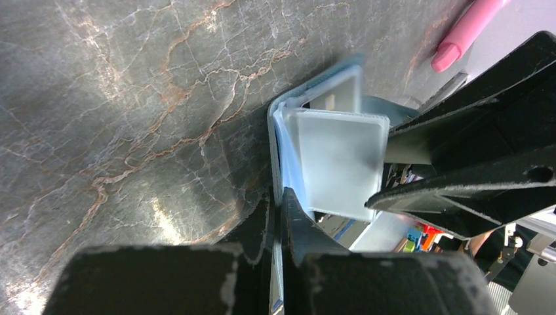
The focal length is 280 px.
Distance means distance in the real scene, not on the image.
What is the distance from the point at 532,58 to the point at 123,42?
19.6cm

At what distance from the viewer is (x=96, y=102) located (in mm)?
100

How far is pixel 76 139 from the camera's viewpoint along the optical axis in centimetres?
9.9

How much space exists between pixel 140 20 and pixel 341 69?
14.8 centimetres

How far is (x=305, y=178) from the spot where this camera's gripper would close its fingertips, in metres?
0.046

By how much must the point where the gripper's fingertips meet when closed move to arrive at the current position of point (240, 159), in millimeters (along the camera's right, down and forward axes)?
(-22, -18, 18)

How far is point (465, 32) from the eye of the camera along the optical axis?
370mm

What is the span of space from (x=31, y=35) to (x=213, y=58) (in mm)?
63

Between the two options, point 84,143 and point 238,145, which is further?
point 238,145

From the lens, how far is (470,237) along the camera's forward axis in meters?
0.178

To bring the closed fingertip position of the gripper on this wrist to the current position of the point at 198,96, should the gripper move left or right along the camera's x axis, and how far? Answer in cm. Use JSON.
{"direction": "left", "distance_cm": 3.7}

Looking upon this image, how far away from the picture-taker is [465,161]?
18.9 centimetres

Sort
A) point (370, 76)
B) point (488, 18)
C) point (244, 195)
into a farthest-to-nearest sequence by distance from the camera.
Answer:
1. point (488, 18)
2. point (370, 76)
3. point (244, 195)

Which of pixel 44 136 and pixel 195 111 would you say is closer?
pixel 44 136

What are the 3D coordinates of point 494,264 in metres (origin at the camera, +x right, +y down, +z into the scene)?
(0.916, 0.459, 1.219)

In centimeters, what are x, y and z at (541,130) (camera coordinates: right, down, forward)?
(14.1, -1.6, 15.4)

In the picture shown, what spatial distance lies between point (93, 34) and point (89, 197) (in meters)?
0.060

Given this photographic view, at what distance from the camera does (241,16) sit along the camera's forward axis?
0.132 m

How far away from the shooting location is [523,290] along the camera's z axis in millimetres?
930

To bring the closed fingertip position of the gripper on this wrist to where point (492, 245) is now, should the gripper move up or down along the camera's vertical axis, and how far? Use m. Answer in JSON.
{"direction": "down", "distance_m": 0.369}

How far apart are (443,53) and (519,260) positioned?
112.4 cm

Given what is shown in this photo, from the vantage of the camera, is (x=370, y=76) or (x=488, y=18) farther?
(x=488, y=18)

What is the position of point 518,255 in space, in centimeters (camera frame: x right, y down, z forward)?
(91.3, 37.5, 109.0)

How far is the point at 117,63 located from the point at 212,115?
4.8 centimetres

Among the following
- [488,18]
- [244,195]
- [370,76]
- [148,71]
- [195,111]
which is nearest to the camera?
[148,71]

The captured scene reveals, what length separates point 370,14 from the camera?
8.59 inches

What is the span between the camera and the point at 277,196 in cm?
12.7
